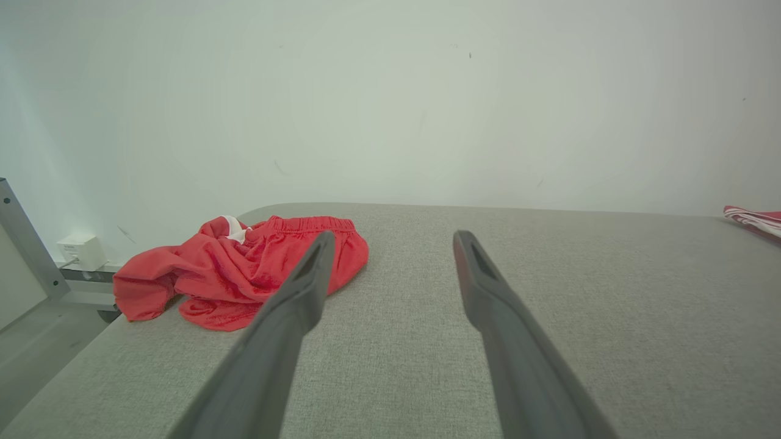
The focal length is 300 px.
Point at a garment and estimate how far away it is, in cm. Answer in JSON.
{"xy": [232, 264], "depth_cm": 27.4}
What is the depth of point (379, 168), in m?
0.649
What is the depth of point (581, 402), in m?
0.054
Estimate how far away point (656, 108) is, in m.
0.560
